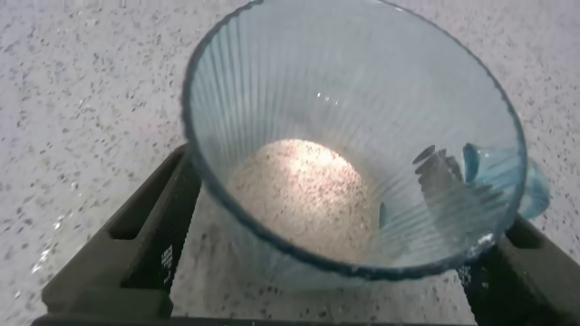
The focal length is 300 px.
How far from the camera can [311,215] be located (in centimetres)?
16.7

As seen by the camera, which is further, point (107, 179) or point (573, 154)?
point (573, 154)

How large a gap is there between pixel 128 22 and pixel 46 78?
7.1cm

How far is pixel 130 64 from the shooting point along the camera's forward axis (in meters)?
0.201

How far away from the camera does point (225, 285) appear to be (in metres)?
0.146

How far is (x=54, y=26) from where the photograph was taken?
0.680 ft

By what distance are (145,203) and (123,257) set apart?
0.020 m

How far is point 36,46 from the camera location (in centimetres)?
19.6

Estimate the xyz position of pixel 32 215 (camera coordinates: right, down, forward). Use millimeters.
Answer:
(-129, 25, 147)

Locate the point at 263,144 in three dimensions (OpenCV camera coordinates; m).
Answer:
(-0.015, -0.013, 0.175)

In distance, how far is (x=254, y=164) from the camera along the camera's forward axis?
0.174 metres

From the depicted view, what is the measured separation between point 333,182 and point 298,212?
0.092ft

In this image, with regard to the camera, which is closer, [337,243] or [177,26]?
[337,243]

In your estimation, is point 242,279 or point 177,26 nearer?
point 242,279

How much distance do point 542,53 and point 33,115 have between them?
16.49 inches

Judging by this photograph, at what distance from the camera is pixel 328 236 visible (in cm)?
16.3

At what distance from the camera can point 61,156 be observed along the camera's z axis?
164mm
